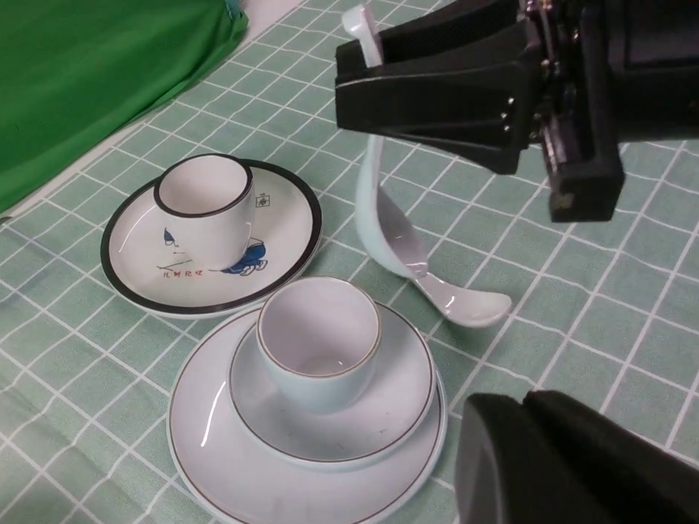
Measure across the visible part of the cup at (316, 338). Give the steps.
Actual size ≈ 8.2 cm
Opposite edges: (304, 408), (328, 276)
Size in pixels = √((328 - 304)² + (408 - 276)²) = 134 px
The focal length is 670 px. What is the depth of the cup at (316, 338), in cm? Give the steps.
Distance from the camera = focal length × actual size / size in pixels = 670 × 8.2 / 134 = 41.0 cm
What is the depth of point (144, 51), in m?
0.731
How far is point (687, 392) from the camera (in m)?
0.422
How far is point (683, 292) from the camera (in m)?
0.474
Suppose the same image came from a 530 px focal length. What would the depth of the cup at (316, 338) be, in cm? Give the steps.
Distance from the camera = focal length × actual size / size in pixels = 530 × 8.2 / 134 = 32.4 cm
